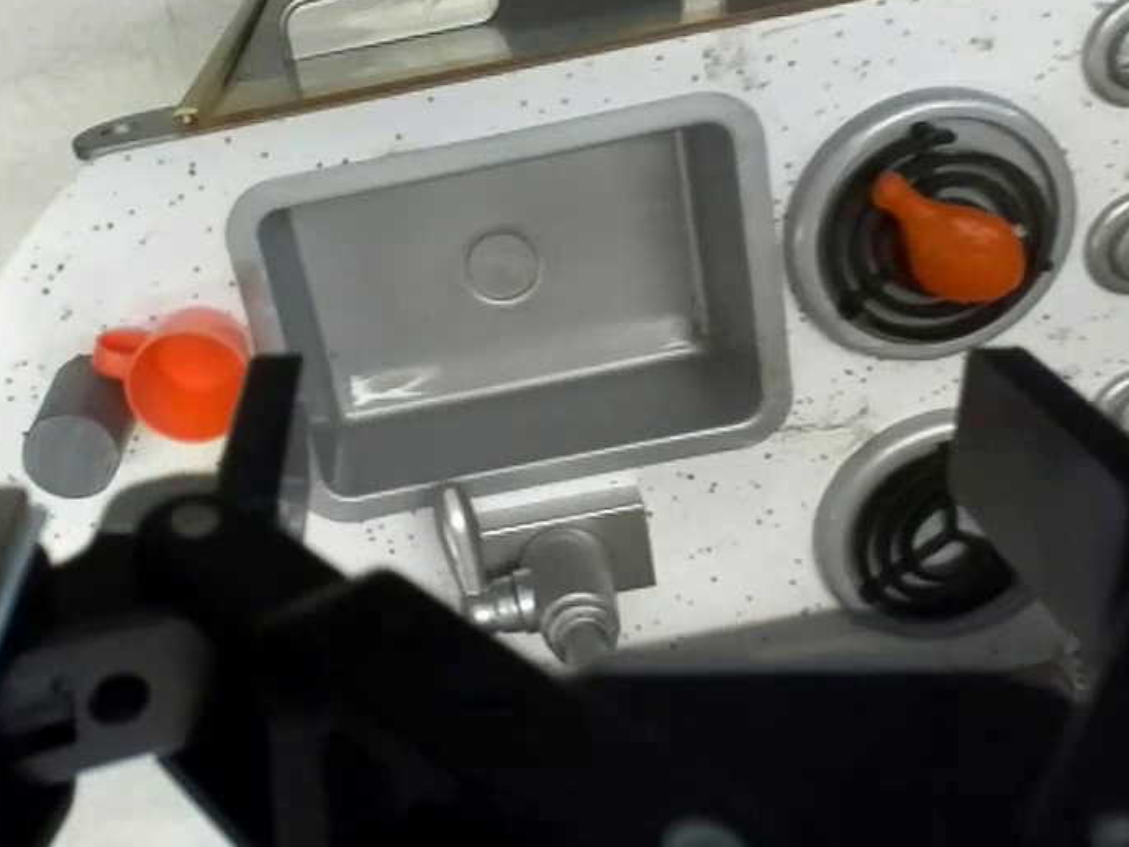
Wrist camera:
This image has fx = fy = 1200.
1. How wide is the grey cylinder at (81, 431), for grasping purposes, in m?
0.040 m
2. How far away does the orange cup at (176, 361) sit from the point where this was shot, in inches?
21.2 in
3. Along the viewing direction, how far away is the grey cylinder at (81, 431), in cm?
51.7 cm
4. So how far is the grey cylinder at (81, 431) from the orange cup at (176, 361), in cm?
5.1 cm
